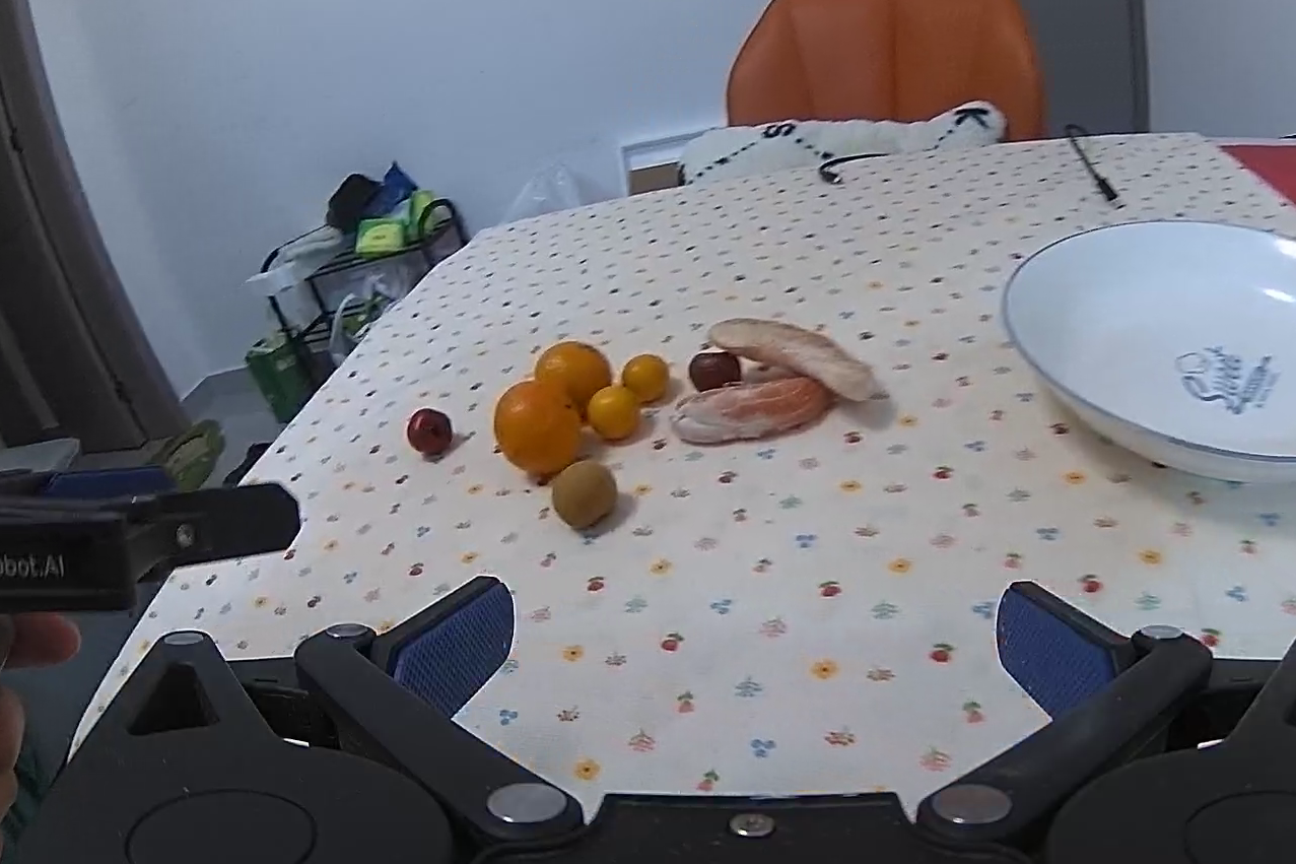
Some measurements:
The span of the brown round fruit located at (x=586, y=492) from edge to edge is 3 cm.
Between the white shallow ceramic bowl located at (x=1217, y=350) and the dark red fruit located at (x=427, y=427), the one that lies farther from the camera is the dark red fruit.
The distance from the camera to the brown round fruit located at (x=586, y=492) is 30 cm.
